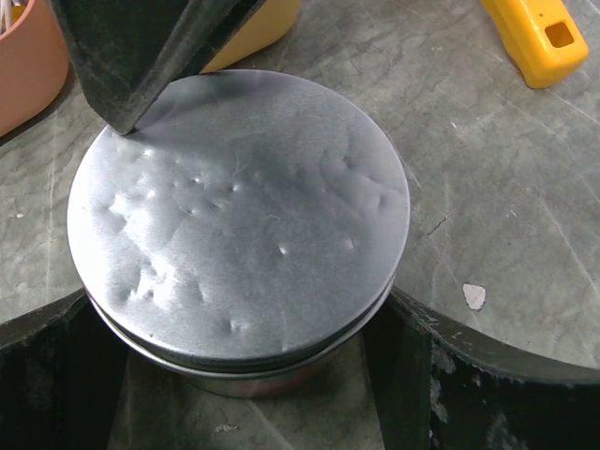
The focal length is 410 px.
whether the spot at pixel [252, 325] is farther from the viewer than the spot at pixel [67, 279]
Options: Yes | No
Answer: No
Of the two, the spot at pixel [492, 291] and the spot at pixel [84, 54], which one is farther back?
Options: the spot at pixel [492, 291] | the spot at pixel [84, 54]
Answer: the spot at pixel [492, 291]
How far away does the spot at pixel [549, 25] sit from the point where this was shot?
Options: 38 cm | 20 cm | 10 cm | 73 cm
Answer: 20 cm
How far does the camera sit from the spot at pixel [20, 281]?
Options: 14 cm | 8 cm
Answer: 14 cm
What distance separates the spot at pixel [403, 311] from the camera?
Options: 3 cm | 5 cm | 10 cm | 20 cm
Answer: 10 cm
